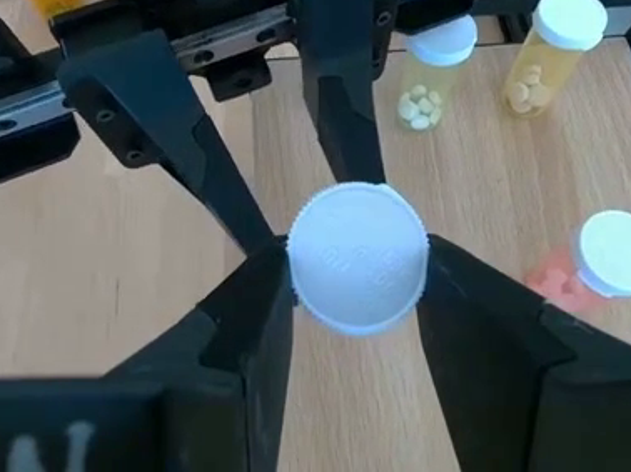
**Question:** With the gripper opened to 1 cm, will the white cap near (x=356, y=256) fit between the fingers? Answer in JSON.
**Answer:** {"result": false}

**Question:** Measure the yellow bottle near (x=550, y=47) to the white cap near (x=356, y=256), straight line. Answer in cm. Roughly is fine. Answer in JSON.
**Answer:** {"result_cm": 17}

